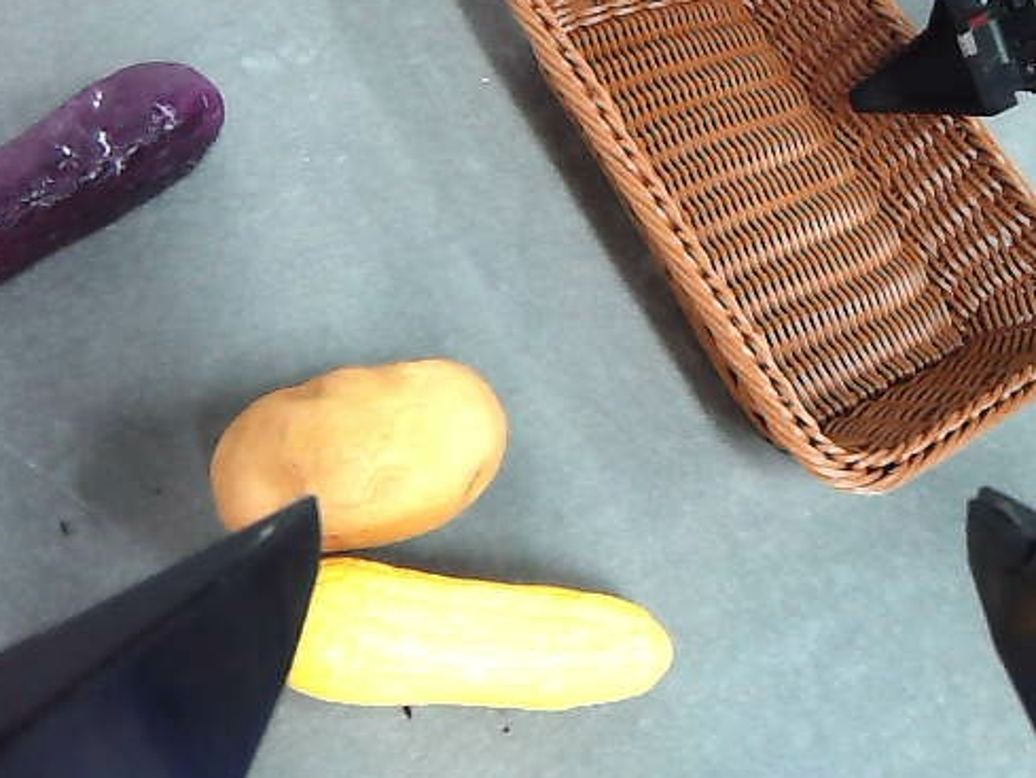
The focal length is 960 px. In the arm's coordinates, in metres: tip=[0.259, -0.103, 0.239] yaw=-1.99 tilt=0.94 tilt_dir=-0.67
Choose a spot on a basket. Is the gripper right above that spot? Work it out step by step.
Basket: at (878, 285)
Spot straight below the gripper: (426, 752)
Offset right in the image ≈ 0.190 m
Offset up in the image ≈ 0.215 m
Image right, in the arm's axes = (cos(yaw), sin(yaw)) = (cos(-1.99), sin(-1.99)) = (-0.407, -0.913)
Image up, in the arm's axes = (-sin(yaw), cos(yaw)) = (0.913, -0.407)
Move = offset right × image right + offset up × image up = 0.190 × (-0.407, -0.913) + 0.215 × (0.913, -0.407) = (0.119, -0.261) m
New position = tip + move = (0.259, -0.103) + (0.119, -0.261) = (0.378, -0.364) m
Distance to move = √(0.119² + (-0.261)²) = 0.287 m
Lined up (within 0.02 m)? 0.287 ≥ 0.02, so no
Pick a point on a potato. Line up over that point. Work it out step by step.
Potato: at (399, 444)
Spot straight below the gripper: (426, 752)
Offset right in the image ≈ -0.026 m
Offset up in the image ≈ 0.080 m
Image right, in the arm's axes = (cos(yaw), sin(yaw)) = (cos(-1.99), sin(-1.99)) = (-0.407, -0.913)
Image up, in the arm's axes = (-sin(yaw), cos(yaw)) = (0.913, -0.407)
Move = offset right × image right + offset up × image up = -0.026 × (-0.407, -0.913) + 0.080 × (0.913, -0.407) = (0.084, -0.009) m
New position = tip + move = (0.259, -0.103) + (0.084, -0.009) = (0.343, -0.112) m
Distance to move = √(0.084² + (-0.009)²) = 0.084 m
Lined up already (within 0.02 m)? 0.084 ≥ 0.02, so no
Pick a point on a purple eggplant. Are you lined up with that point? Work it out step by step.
Purple eggplant: at (138, 128)
Spot straight below the gripper: (426, 752)
Offset right in the image ≈ -0.129 m
Offset up in the image ≈ 0.194 m
Image right, in the arm's axes = (cos(yaw), sin(yaw)) = (cos(-1.99), sin(-1.99)) = (-0.407, -0.913)
Image up, in the arm's axes = (-sin(yaw), cos(yaw)) = (0.913, -0.407)
Move = offset right × image right + offset up × image up = -0.129 × (-0.407, -0.913) + 0.194 × (0.913, -0.407) = (0.230, 0.039) m
New position = tip + move = (0.259, -0.103) + (0.230, 0.039) = (0.489, -0.064) m
Distance to move = √(0.230² + 0.039²) = 0.233 m
Lined up (within 0.02 m)? 0.233 ≥ 0.02, so no
